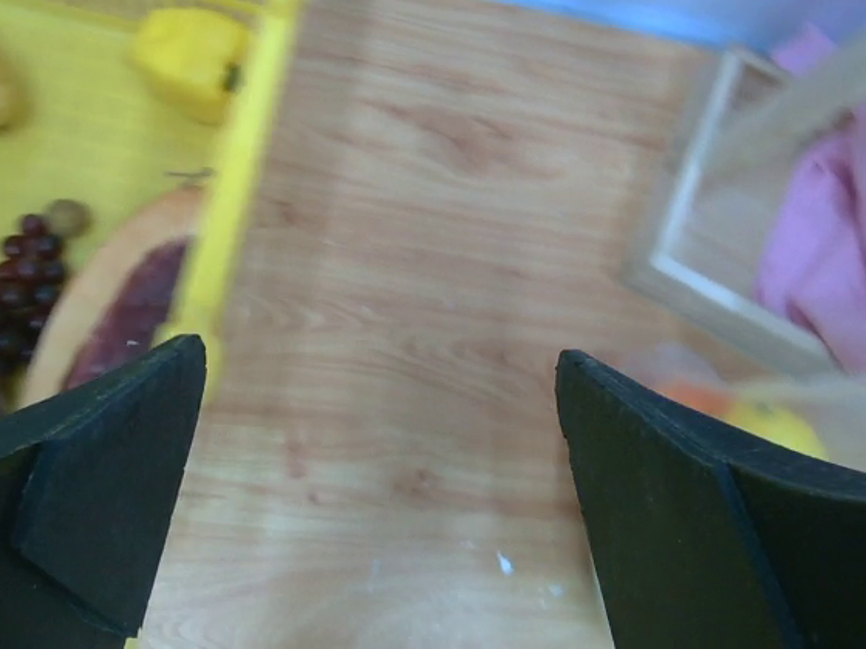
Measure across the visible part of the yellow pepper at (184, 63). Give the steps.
True span ~ 6.8 cm
Edges: (170, 100), (206, 9)
Span in pixels = sqrt((206 - 170)**2 + (100 - 9)**2) = 98 px
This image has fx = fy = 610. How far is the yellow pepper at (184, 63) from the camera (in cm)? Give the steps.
Distance from the camera = focal length * true span / span in pixels = 610 * 6.8 / 98 = 42.3 cm
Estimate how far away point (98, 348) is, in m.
0.39
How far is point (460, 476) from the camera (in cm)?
43.2
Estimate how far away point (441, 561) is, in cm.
41.5
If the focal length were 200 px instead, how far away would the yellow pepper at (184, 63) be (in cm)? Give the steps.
Distance from the camera = focal length * true span / span in pixels = 200 * 6.8 / 98 = 13.9 cm
